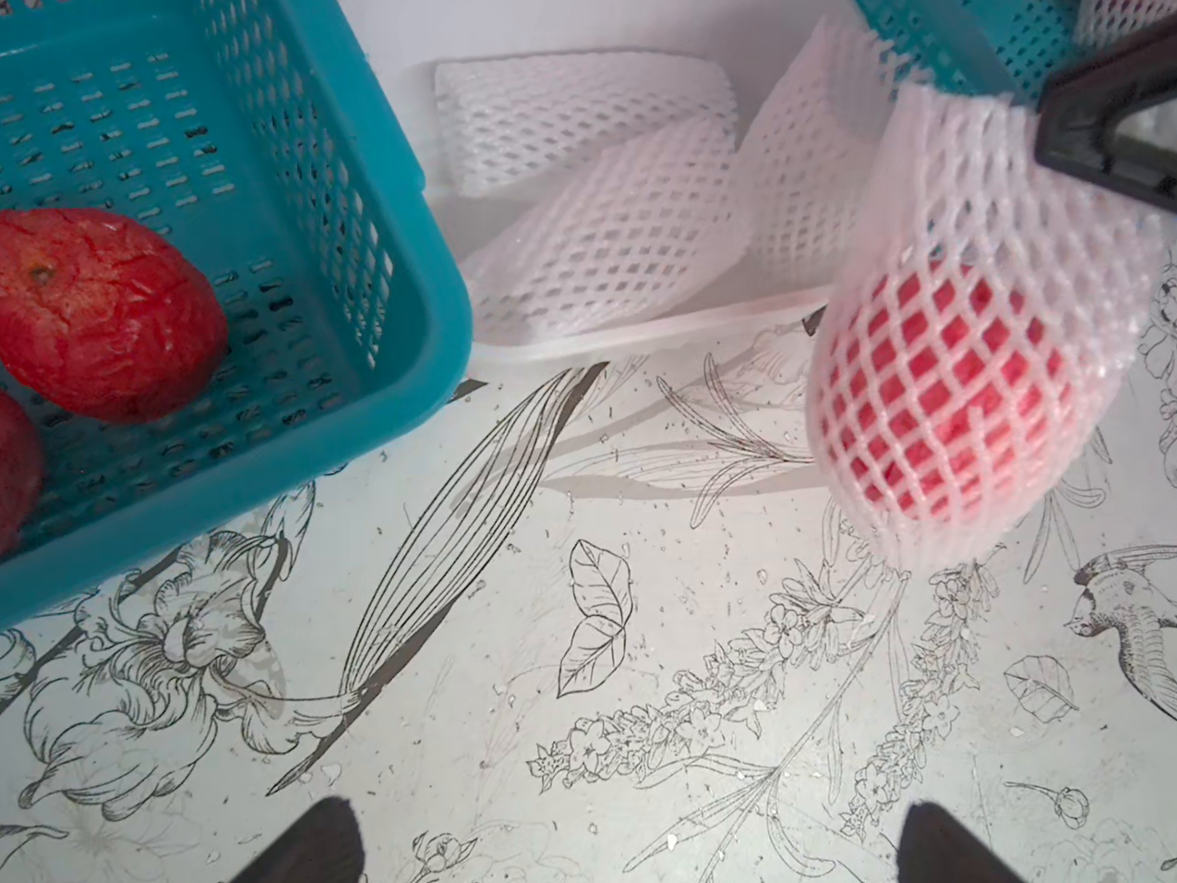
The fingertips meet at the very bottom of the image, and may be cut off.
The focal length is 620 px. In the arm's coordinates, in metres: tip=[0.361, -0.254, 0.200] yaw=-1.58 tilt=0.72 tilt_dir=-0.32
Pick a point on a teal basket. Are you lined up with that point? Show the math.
Teal basket: at (149, 82)
Spot straight below the gripper: (525, 700)
Gap right in the picture: about -0.171 m
Gap up in the picture: about 0.246 m
Picture right, in the arm's axes = (cos(yaw), sin(yaw)) = (cos(-1.58), sin(-1.58)) = (-0.009, -1.000)
Picture up, in the arm's axes = (-sin(yaw), cos(yaw)) = (1.000, -0.009)
Move = gap right * picture right + gap up * picture up = -0.171 * (-0.009, -1.000) + 0.246 * (1.000, -0.009) = (0.248, 0.169) m
New position = tip + move = (0.361, -0.254) + (0.248, 0.169) = (0.609, -0.085) m
Length of the move = sqrt(0.248^2 + 0.169^2) = 0.300 m
Lined up (within 0.02 m)? 0.300 >= 0.02, so no
